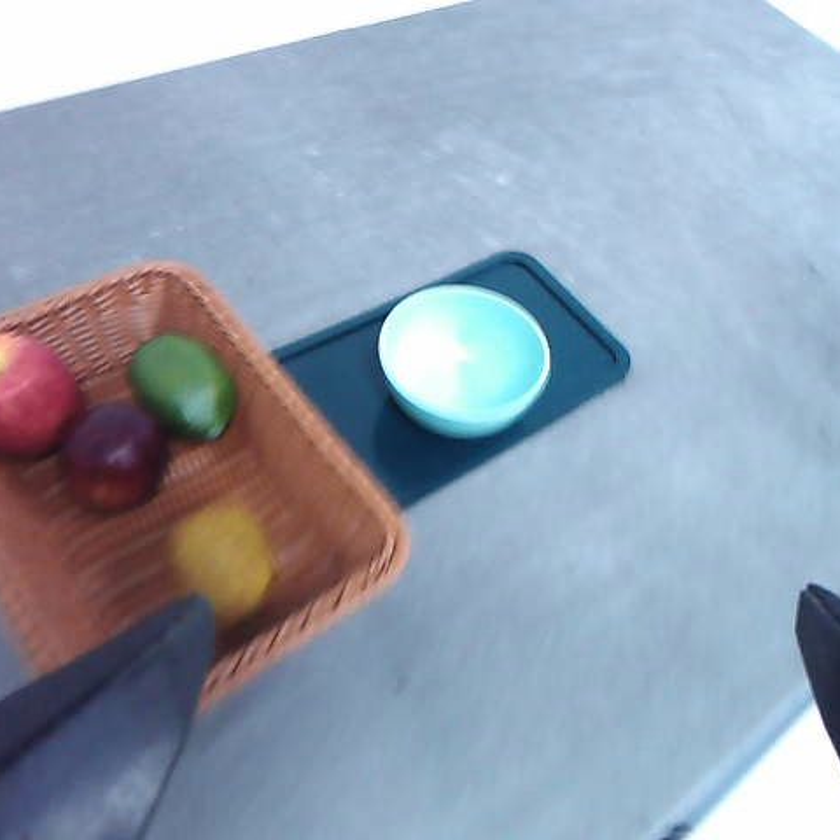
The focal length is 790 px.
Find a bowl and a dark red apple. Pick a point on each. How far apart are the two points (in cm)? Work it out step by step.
Bowl: at (462, 350), depth ~ 61.6 cm
Dark red apple: at (116, 454), depth ~ 46.3 cm
Gap in the image plane ~ 20.6 cm
Depth gap = 61.6 - 46.3 = 15.3 cm
Total distance = sqrt(gap in the image plane**2 + depth gap**2) = sqrt(20.6**2 + 15.3**2) = 25.7 cm
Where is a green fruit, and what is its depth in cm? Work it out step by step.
Location: (177, 377)
Edge pixels: (143, 344), (225, 425)
Span in pixels = sqrt((225 - 143)**2 + (425 - 344)**2) = 115 px
Physical span ~ 7.3 cm
Distance = focal length * physical span / span in pixels = 790 * 7.3 / 115 = 50.1 cm
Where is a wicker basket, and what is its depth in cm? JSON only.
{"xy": [72, 573], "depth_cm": 47.2}
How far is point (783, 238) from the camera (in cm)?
78.8
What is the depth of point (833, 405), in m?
0.669
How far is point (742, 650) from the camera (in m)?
0.525
